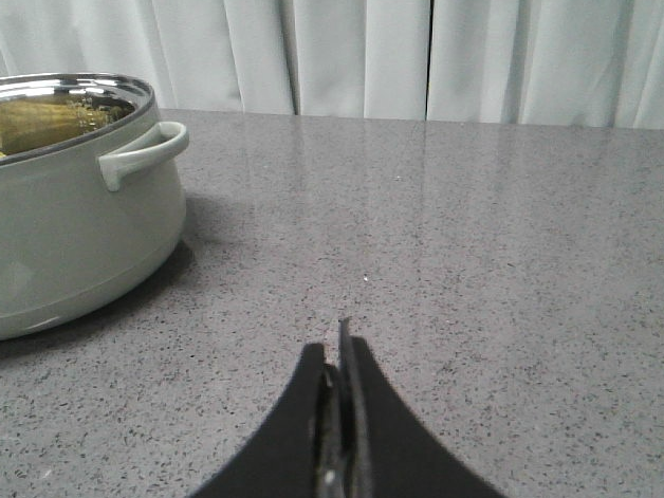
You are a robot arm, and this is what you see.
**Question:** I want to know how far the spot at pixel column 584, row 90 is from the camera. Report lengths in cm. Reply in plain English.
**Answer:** Roughly 67.3cm.

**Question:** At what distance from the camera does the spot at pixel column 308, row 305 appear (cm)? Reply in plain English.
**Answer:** Estimated at 39.2cm.

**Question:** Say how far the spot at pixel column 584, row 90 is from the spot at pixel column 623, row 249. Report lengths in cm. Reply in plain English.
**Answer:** Roughly 31.9cm.

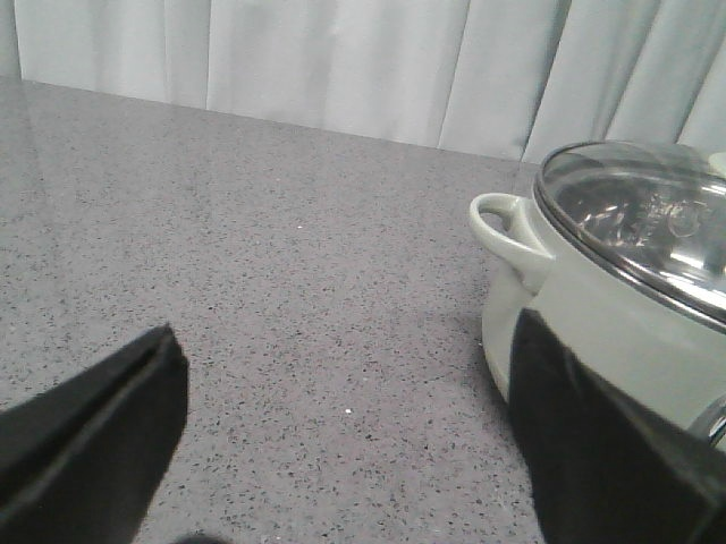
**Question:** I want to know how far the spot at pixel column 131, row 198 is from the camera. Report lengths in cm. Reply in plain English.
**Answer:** Roughly 52.3cm.

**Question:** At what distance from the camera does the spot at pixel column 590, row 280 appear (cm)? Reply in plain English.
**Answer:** Estimated at 26.6cm.

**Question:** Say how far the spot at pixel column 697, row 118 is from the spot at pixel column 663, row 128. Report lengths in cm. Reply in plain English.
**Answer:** Roughly 4.0cm.

